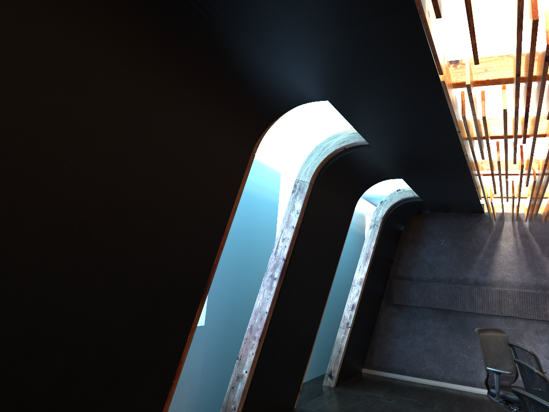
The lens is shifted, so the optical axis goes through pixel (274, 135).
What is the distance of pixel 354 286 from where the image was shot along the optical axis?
7.83 metres

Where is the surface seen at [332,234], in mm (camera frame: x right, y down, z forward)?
(730, 1257, 5958)

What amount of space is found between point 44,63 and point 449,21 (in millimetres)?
2721

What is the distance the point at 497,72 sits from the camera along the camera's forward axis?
3247mm

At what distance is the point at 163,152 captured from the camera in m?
3.01

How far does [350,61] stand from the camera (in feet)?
10.00

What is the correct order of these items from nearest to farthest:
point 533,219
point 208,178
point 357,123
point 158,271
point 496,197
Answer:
point 158,271, point 208,178, point 357,123, point 496,197, point 533,219

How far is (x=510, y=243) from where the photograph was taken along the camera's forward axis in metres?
8.48

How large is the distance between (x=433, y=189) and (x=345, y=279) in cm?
386

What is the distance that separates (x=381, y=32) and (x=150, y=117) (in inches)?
57.0

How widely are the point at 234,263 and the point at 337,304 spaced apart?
166 inches

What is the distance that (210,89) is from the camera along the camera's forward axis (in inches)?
125

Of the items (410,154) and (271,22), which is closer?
(271,22)

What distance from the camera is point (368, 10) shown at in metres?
2.46

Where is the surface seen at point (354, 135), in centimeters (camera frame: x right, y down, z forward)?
(85, 0, 505)

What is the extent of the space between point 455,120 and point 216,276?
10.9ft

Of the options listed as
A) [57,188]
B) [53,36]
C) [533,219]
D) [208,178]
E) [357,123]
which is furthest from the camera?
[533,219]

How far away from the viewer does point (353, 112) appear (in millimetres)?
3963

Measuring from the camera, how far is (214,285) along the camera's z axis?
17.9 ft

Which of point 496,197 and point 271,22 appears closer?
point 271,22

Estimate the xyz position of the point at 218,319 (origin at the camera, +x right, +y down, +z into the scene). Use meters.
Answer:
(-0.66, 2.15, 5.51)

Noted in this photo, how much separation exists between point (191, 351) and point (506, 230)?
6245mm

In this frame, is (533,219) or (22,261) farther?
(533,219)
